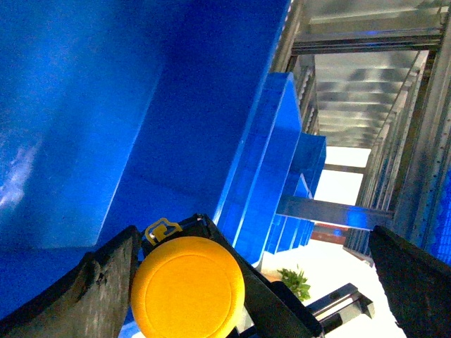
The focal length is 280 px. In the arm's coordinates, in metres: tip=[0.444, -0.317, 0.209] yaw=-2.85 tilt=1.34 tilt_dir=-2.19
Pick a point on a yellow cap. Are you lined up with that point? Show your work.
Yellow cap: at (187, 285)
Spot straight below the gripper: (201, 229)
Error right in the picture: about -0.007 m
Error up in the picture: about -0.020 m
Picture right, in the arm's axes = (cos(yaw), sin(yaw)) = (cos(-2.85), sin(-2.85)) = (-0.958, -0.287)
Picture up, in the arm's axes = (-sin(yaw), cos(yaw)) = (0.287, -0.958)
Move = error right * picture right + error up * picture up = -0.007 * (-0.958, -0.287) + (-0.020) * (0.287, -0.958) = (0.001, 0.021) m
Goal = tip + move = (0.444, -0.317) + (0.001, 0.021) = (0.445, -0.296) m
Distance to move = sqrt(0.001^2 + 0.021^2) = 0.021 m
Lined up (within 0.02 m)? 0.021 >= 0.02, so no
